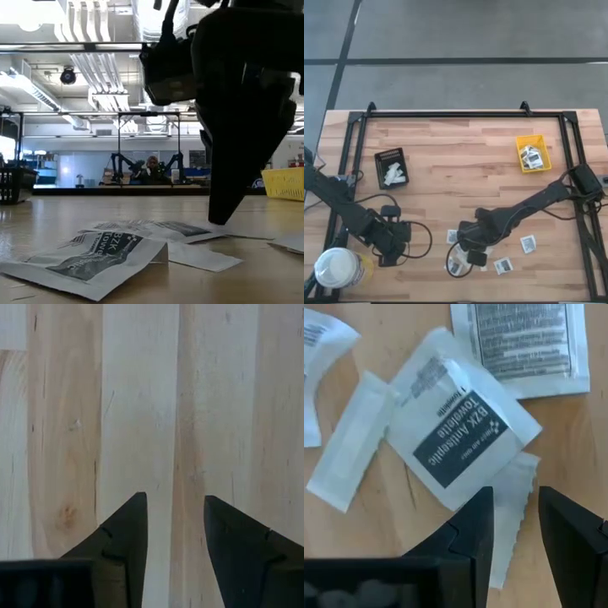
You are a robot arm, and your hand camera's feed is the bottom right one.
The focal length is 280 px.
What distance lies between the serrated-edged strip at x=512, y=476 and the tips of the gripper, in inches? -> 0.4 in
